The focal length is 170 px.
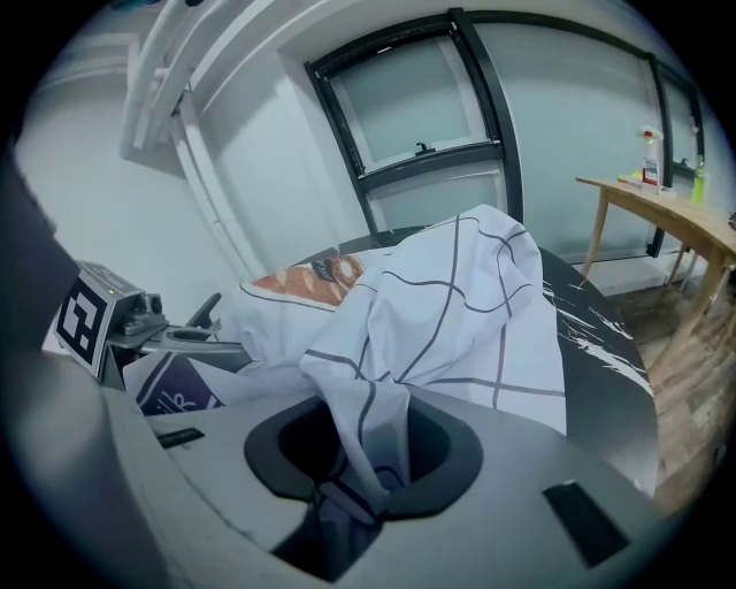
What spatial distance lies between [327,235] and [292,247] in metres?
0.284

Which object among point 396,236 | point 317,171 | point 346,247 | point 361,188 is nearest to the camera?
point 396,236

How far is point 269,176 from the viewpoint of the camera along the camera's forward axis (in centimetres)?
79.1

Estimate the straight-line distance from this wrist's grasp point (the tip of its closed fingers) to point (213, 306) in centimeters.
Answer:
76.3

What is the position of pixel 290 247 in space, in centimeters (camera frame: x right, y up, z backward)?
(-50.5, 30.5, -106.0)

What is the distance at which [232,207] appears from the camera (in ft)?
3.173

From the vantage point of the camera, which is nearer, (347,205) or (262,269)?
(347,205)

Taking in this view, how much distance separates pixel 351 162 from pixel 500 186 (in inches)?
35.17

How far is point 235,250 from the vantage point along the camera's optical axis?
93.9 centimetres

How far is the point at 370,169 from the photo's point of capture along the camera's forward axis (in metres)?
0.951

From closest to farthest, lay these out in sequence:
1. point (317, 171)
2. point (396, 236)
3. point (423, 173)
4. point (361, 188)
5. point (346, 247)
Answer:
point (396, 236)
point (346, 247)
point (317, 171)
point (423, 173)
point (361, 188)

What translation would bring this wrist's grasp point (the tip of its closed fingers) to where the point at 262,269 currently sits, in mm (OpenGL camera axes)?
(-672, 214, -914)

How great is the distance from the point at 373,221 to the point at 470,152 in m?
0.719

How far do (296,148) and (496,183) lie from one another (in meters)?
1.108

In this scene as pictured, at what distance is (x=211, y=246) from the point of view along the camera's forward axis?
1055mm

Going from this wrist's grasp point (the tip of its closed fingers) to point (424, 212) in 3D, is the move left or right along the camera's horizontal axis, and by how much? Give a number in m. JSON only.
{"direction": "right", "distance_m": 0.373}

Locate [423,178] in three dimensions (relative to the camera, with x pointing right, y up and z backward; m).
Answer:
(0.333, 0.686, -0.892)

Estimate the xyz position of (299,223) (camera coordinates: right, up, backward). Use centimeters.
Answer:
(-39.6, 41.3, -93.3)

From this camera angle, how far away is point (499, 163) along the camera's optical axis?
69.1 cm

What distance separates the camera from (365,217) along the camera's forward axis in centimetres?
107.0

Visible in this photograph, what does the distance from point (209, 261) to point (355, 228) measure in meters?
1.158

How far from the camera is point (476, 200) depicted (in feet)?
2.867

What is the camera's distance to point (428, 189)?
922 millimetres

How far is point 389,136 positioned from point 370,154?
158 mm

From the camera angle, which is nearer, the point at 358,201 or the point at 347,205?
the point at 347,205

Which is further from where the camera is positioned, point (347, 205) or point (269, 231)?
point (269, 231)
